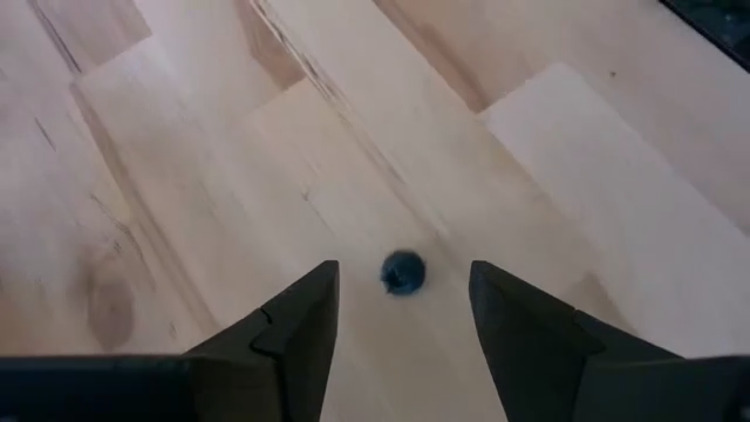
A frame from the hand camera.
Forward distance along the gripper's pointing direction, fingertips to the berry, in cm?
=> 1.7 cm
